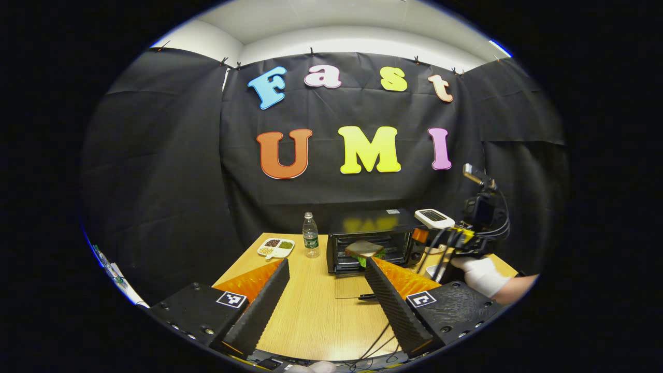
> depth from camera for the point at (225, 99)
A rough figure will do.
0.73 m, roughly.
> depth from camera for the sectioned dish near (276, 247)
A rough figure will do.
0.66 m, roughly.
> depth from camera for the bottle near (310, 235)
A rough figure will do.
0.61 m, roughly.
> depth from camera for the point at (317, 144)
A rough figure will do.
0.84 m, roughly.
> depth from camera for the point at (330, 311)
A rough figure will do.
0.33 m, roughly.
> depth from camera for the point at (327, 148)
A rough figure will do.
0.84 m, roughly.
